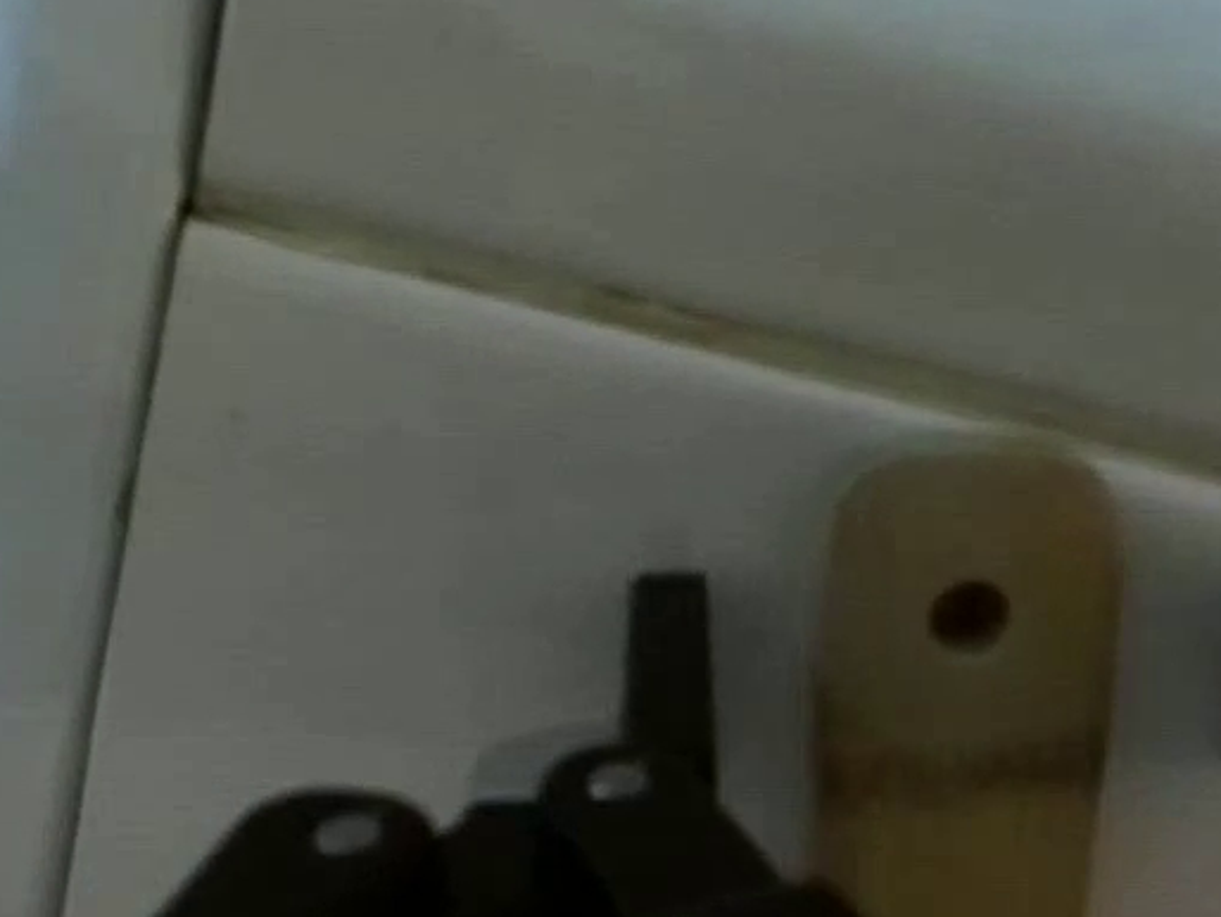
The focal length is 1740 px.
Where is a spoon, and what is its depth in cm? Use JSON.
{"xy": [965, 896], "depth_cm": 16.9}
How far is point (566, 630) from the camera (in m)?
0.171
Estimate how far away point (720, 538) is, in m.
0.168
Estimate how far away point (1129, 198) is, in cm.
15.7
